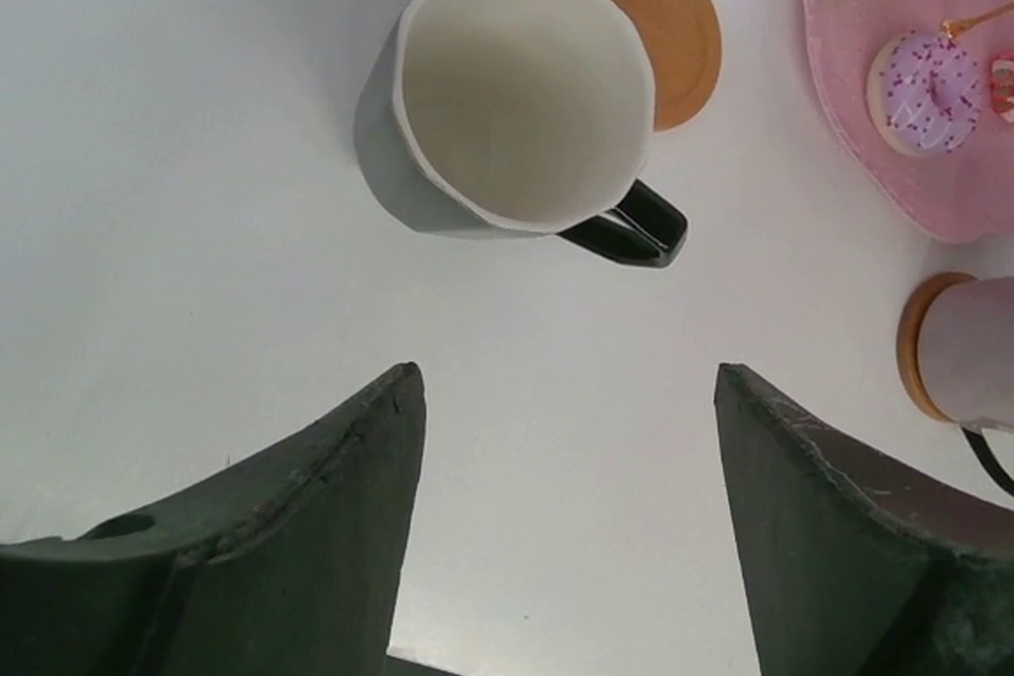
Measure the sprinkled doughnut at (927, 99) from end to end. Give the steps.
Real size ≈ 6.6 cm
Endpoints: (927, 32), (927, 157)
Apparent size = 157 - 32 = 125 px
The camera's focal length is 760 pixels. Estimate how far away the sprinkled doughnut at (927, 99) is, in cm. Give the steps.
Depth = focal length · real size / apparent size = 760 · 6.6 / 125 = 40.1 cm
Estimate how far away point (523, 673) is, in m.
0.34
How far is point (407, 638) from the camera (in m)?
0.32
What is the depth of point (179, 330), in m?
0.28
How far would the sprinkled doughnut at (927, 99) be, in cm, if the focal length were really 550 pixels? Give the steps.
Depth = focal length · real size / apparent size = 550 · 6.6 / 125 = 29.0 cm
